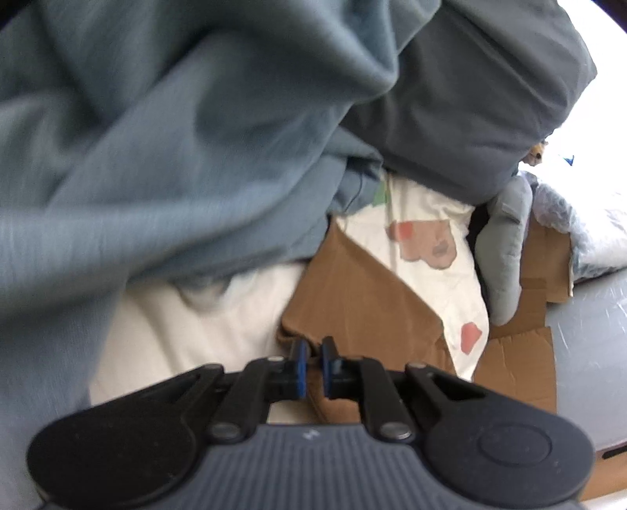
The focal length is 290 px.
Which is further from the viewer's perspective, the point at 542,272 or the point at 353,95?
the point at 542,272

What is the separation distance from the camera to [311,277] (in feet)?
0.703

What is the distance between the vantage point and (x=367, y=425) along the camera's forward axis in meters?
0.059

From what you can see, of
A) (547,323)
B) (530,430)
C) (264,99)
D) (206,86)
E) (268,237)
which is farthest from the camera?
(547,323)

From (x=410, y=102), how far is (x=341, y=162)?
0.115m

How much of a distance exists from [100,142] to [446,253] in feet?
1.315

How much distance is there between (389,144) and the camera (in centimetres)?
30.6

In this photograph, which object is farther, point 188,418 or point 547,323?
point 547,323

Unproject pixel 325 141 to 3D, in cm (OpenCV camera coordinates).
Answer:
(1.1, -8.3, 17.0)

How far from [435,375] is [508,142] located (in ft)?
1.283

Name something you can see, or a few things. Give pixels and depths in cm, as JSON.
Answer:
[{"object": "big blue-grey ribbed garment", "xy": [156, 156], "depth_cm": 7.4}]

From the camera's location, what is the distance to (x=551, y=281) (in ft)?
1.549

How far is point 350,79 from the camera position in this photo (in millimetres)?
105

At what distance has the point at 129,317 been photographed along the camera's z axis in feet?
0.423

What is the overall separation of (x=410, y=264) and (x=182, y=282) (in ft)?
0.932

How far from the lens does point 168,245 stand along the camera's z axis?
72 mm

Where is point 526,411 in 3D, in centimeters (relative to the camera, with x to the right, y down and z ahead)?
(5.6, 3.5, 5.3)

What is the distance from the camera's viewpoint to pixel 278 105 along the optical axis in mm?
112
